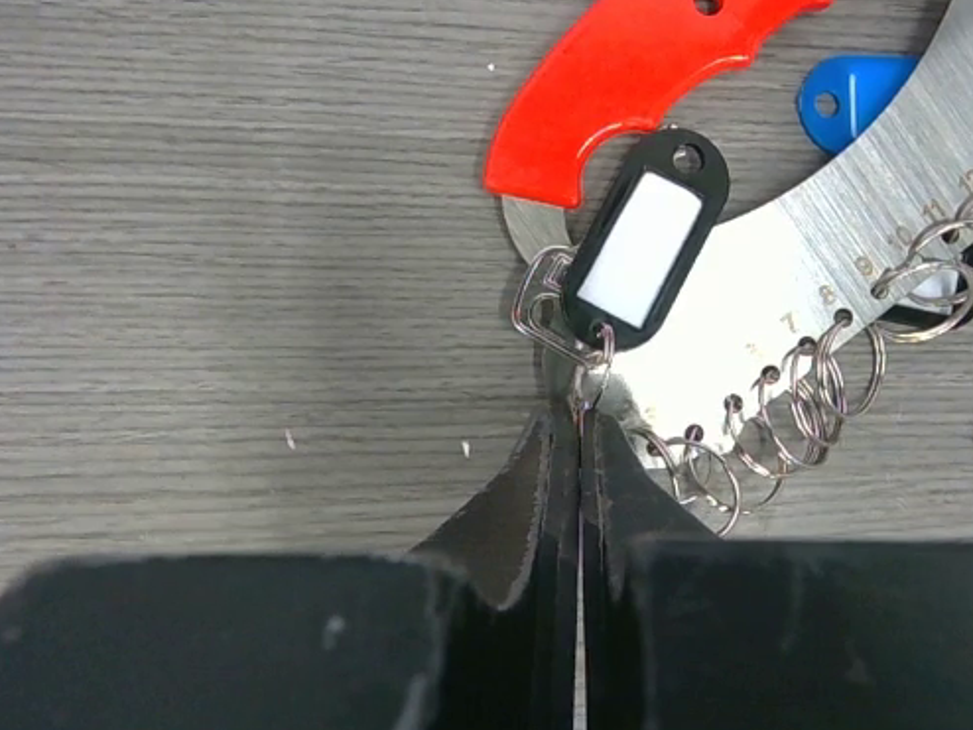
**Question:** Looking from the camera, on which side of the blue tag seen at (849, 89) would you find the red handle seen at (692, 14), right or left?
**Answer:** left

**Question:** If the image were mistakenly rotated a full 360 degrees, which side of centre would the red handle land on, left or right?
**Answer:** right

